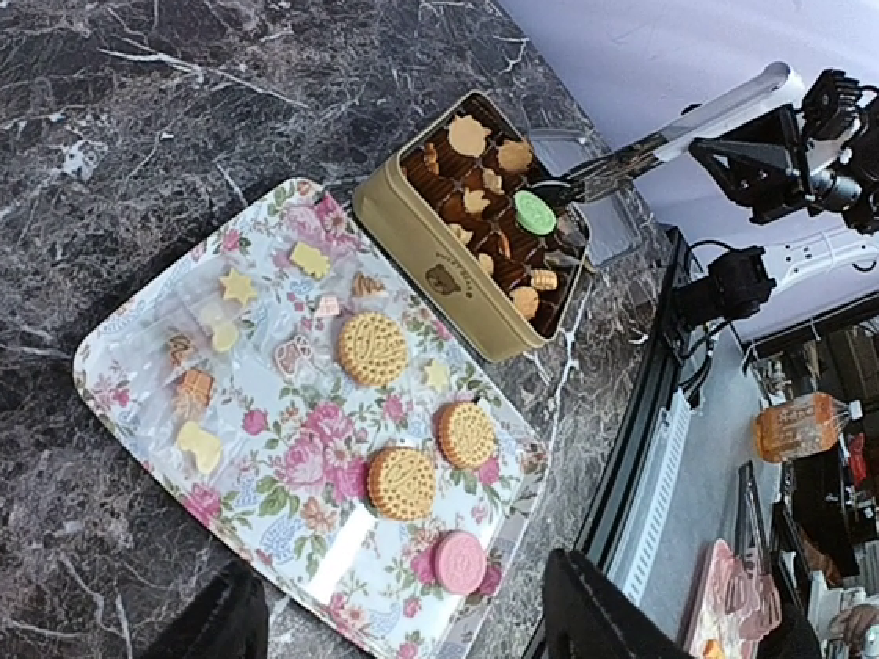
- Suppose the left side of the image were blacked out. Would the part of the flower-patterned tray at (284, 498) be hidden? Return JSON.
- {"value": "yes"}
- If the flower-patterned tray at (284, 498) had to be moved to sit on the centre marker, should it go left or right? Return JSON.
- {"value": "right"}
